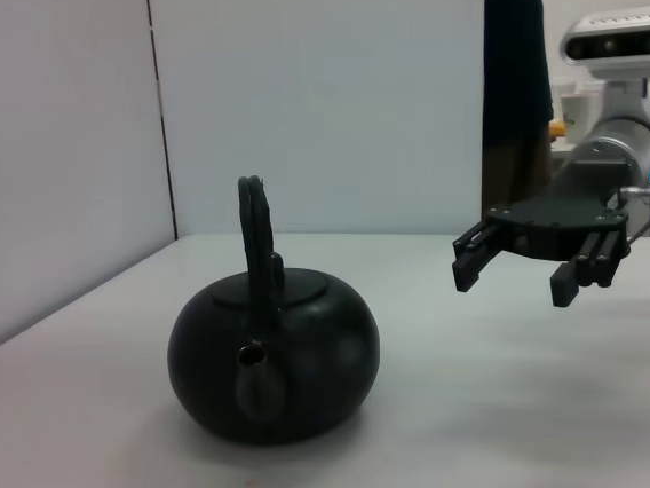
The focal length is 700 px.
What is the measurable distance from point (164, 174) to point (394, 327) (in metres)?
0.441

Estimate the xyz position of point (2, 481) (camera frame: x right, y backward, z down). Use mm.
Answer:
(-187, -407, 138)

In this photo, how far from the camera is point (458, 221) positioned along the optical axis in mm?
858

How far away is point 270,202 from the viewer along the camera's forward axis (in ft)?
2.947

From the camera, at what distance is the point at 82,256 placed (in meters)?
0.742

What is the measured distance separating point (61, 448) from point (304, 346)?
0.182 metres

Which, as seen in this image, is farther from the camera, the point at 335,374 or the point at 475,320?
the point at 475,320

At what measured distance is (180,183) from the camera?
91.4 centimetres

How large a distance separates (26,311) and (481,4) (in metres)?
0.573

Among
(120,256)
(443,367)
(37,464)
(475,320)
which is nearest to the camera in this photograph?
(37,464)

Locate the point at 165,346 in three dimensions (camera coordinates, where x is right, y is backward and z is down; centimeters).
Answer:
(-13.3, -58.1, 8.6)

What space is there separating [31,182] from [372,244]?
14.96 inches

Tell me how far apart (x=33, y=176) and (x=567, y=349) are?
0.498 m

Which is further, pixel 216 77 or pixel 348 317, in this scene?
pixel 216 77

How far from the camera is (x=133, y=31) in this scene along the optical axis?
2.691 ft

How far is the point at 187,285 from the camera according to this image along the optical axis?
73.3cm

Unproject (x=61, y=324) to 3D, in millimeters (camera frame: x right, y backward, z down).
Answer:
(-245, -649, 75)

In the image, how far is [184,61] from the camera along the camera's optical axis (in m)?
0.864

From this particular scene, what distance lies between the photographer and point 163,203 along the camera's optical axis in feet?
2.951

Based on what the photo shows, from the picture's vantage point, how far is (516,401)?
0.455m

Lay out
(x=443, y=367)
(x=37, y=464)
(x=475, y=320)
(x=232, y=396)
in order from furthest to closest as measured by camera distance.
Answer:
(x=475, y=320) > (x=443, y=367) > (x=37, y=464) > (x=232, y=396)

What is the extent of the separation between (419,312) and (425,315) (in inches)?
0.41

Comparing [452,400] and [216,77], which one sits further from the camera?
[216,77]
